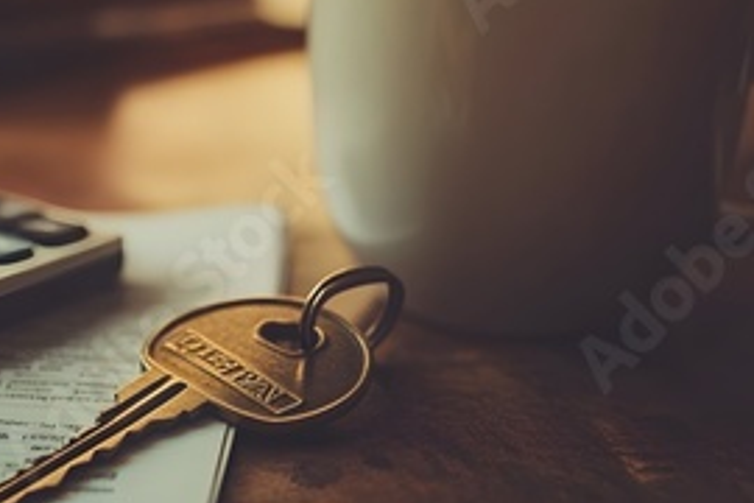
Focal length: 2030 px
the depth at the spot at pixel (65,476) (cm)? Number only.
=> 27.0
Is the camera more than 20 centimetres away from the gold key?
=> yep
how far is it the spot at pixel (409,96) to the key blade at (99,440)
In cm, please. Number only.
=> 7.6
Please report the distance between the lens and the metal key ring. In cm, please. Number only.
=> 30.1
